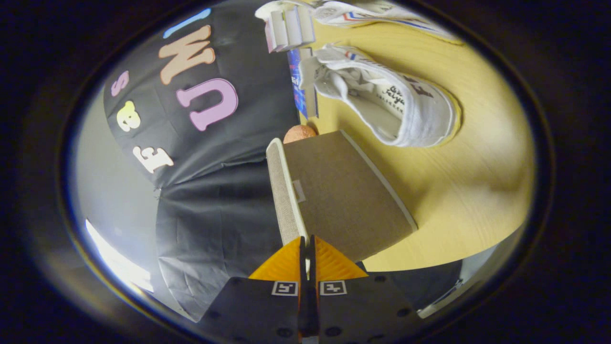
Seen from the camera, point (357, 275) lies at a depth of 3.0 inches.
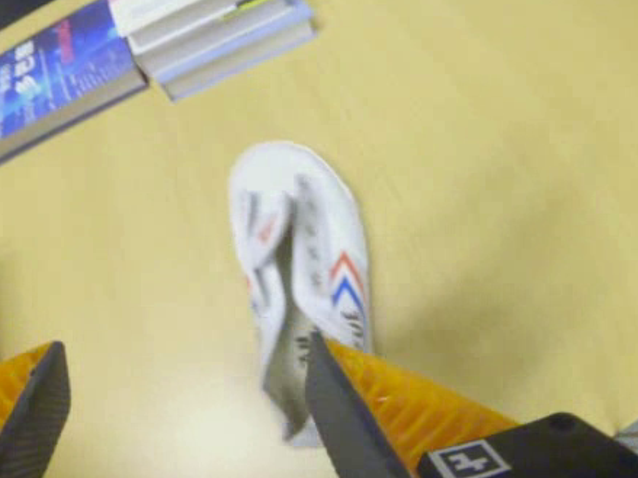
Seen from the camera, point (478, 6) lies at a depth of 16.5 inches.
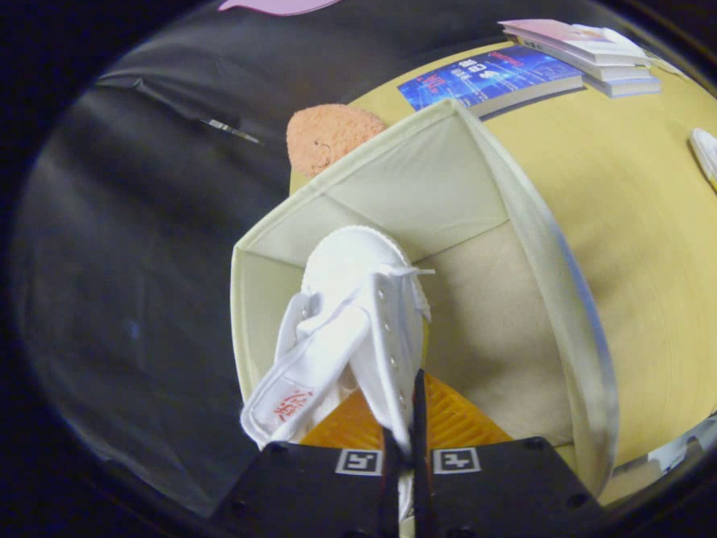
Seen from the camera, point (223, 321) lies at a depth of 17.8 inches.
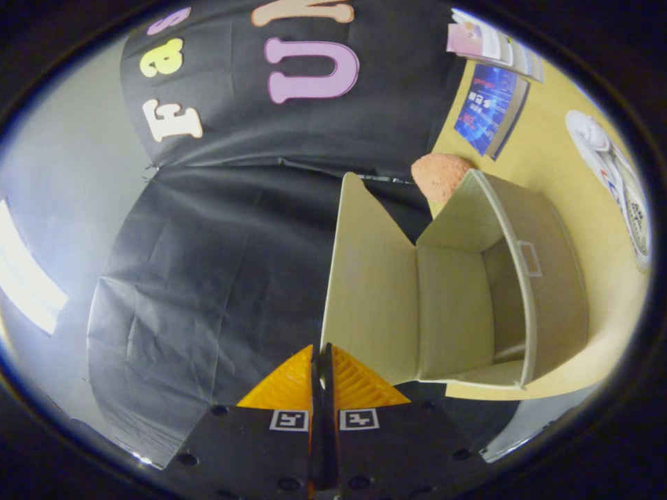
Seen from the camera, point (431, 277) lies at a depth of 13.3 inches.
